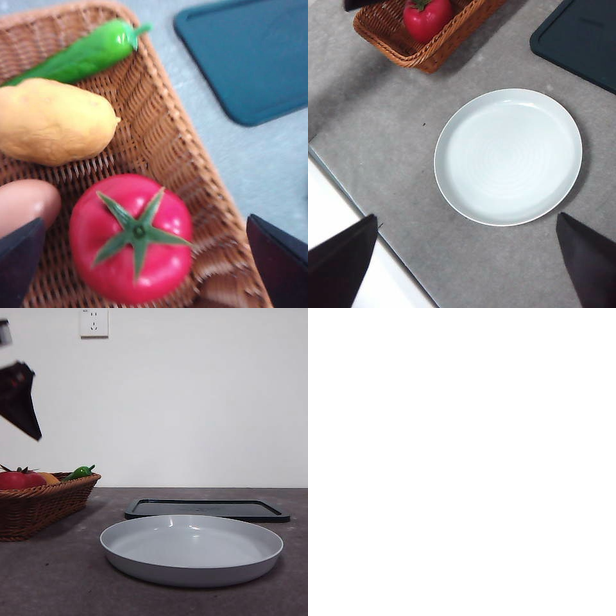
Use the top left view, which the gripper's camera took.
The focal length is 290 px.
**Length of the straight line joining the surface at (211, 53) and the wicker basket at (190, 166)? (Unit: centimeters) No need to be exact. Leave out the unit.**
17

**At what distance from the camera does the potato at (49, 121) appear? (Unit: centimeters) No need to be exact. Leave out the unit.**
20

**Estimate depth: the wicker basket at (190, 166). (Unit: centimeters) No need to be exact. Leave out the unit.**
21

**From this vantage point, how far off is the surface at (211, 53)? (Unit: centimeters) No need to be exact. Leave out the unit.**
33

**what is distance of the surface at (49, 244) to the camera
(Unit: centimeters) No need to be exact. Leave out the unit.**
23

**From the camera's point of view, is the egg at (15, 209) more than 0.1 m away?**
yes

